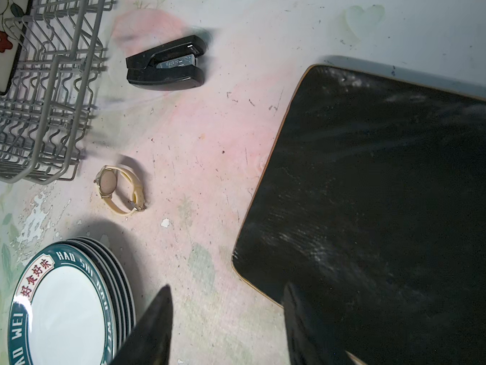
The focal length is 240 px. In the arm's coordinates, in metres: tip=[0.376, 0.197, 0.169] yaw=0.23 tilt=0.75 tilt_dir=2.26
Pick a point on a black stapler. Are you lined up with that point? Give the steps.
Black stapler: at (163, 69)
Where the gripper would land if lowered vertically: (281, 246)
Error right in the picture: about -0.128 m
Error up in the picture: about 0.181 m
Picture right, in the arm's axes = (cos(yaw), sin(yaw)) = (cos(0.23), sin(0.23)) = (0.974, 0.228)
Picture up, in the arm's axes = (-sin(yaw), cos(yaw)) = (-0.228, 0.974)
Move = error right * picture right + error up * picture up = -0.128 * (0.974, 0.228) + 0.181 * (-0.228, 0.974) = (-0.166, 0.147) m
Target = tip + move = (0.376, 0.197) + (-0.166, 0.147) = (0.210, 0.344) m
Distance to move = sqrt((-0.166)^2 + 0.147^2) = 0.222 m
Lined up (within 0.02 m)? 0.222 >= 0.02, so no
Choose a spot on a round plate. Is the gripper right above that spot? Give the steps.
Round plate: at (62, 323)
Where the gripper would land if lowered vertically: (281, 246)
Error right in the picture: about -0.269 m
Error up in the picture: about -0.102 m
Picture right, in the arm's axes = (cos(yaw), sin(yaw)) = (cos(0.23), sin(0.23)) = (0.974, 0.228)
Picture up, in the arm's axes = (-sin(yaw), cos(yaw)) = (-0.228, 0.974)
Move = error right * picture right + error up * picture up = -0.269 * (0.974, 0.228) + (-0.102) * (-0.228, 0.974) = (-0.239, -0.161) m
Target = tip + move = (0.376, 0.197) + (-0.239, -0.161) = (0.137, 0.036) m
Distance to move = sqrt((-0.239)^2 + (-0.161)^2) = 0.288 m
Lined up (within 0.02 m)? 0.288 >= 0.02, so no
